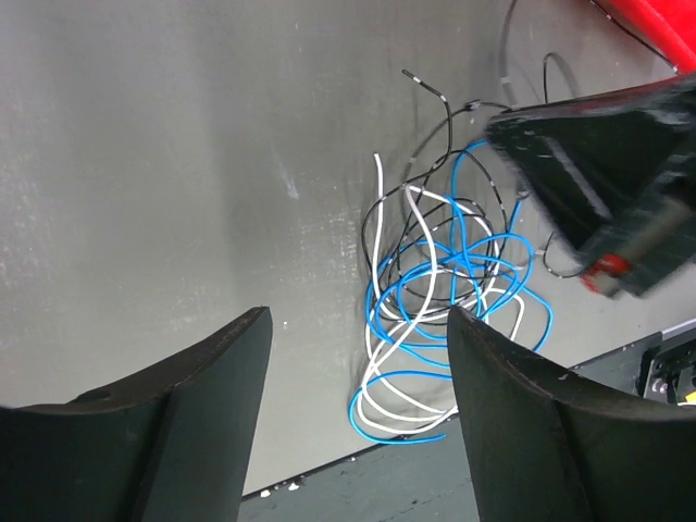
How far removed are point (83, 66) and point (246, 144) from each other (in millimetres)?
61

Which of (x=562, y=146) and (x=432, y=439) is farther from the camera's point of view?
(x=432, y=439)

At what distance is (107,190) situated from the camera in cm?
16.2

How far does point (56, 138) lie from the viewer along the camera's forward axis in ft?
0.492

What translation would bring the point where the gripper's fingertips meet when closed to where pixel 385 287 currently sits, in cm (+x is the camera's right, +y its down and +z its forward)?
(1.6, -0.5, 8.2)

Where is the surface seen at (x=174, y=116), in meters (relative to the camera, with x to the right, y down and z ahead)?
(-0.069, -0.056, 0.163)

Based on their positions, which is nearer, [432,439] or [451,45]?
[451,45]

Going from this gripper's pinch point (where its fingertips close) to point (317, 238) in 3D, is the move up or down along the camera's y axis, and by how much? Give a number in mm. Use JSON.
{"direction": "up", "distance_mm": 30}

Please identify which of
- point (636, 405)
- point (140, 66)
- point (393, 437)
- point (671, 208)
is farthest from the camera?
point (393, 437)

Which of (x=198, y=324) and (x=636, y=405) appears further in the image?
(x=198, y=324)

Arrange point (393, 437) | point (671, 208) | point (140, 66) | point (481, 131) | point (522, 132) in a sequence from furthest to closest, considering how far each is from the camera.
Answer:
point (393, 437), point (481, 131), point (522, 132), point (140, 66), point (671, 208)

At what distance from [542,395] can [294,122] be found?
0.150m

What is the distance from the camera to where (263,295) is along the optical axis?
8.01 inches

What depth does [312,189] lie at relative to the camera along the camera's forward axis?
19.6cm

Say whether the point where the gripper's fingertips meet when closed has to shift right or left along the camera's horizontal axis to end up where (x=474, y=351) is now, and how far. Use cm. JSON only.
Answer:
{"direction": "right", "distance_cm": 3.1}

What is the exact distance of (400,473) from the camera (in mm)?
284

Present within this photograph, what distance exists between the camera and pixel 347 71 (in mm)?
185

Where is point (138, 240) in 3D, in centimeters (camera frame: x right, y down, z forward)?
(-8.8, -0.9, 17.2)

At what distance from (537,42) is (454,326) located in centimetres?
17.3

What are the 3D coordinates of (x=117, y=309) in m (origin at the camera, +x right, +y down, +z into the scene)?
(-0.099, 0.020, 0.178)

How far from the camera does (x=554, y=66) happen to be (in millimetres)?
231

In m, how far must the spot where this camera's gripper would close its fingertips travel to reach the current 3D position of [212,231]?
0.078

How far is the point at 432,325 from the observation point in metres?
0.256

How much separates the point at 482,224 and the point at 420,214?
54 mm

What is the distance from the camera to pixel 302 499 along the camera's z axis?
255 mm

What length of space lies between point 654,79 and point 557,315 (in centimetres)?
16.5
